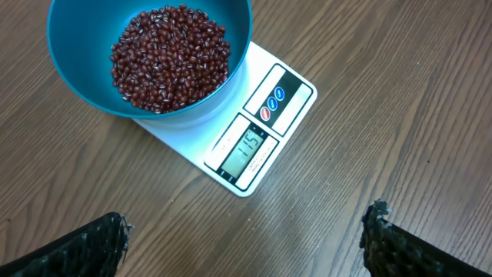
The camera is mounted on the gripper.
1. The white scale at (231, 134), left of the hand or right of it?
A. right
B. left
B
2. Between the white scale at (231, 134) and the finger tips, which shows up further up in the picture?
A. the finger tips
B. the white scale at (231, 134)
B
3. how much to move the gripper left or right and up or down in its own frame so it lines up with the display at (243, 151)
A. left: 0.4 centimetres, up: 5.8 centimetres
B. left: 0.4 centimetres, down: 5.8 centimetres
B
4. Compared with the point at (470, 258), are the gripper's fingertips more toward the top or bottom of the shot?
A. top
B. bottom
A
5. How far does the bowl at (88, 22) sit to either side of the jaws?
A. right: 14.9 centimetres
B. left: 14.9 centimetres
B
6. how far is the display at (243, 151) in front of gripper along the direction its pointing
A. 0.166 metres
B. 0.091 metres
A
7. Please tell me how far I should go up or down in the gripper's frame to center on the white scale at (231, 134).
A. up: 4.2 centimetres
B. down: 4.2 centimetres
B
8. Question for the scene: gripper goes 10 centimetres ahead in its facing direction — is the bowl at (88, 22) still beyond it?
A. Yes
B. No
A
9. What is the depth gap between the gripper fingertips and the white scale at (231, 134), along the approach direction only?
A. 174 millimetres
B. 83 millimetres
A
